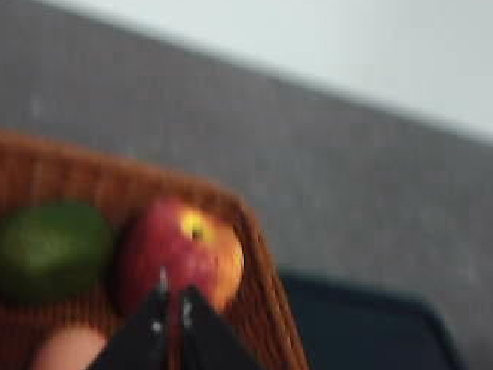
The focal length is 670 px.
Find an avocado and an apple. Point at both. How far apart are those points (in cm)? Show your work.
Avocado: at (46, 251), depth ≈ 34.9 cm
Apple: at (178, 239), depth ≈ 36.6 cm
Offset in the image plane ≈ 6.8 cm
Depth offset = 36.6 − 34.9 = 1.7 cm
Total distance = √(offset in the image plane² + depth offset²) = √(6.8² + 1.7²) = 7.0 cm
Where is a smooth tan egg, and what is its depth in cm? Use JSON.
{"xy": [73, 348], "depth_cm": 32.3}
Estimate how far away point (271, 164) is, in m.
0.629
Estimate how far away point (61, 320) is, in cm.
38.0
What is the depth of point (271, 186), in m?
0.598
